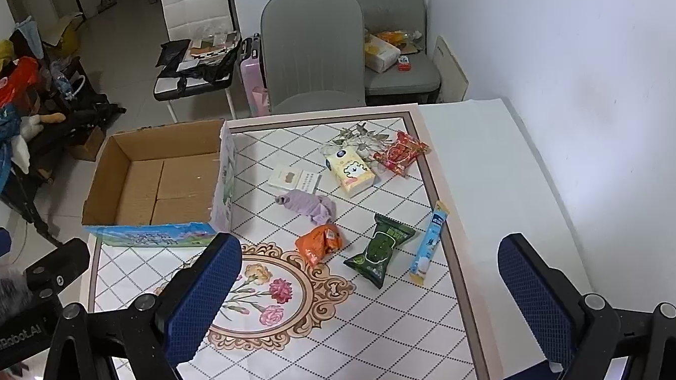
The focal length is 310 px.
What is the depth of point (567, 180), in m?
0.640
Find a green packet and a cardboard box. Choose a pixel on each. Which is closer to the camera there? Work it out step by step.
Green packet: at (392, 232), depth ≈ 54.6 cm
Cardboard box: at (162, 183), depth ≈ 60.5 cm
Comparison: 54.6 < 60.5
Closer to the camera: green packet
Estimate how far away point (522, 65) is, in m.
0.787
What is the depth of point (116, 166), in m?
0.569
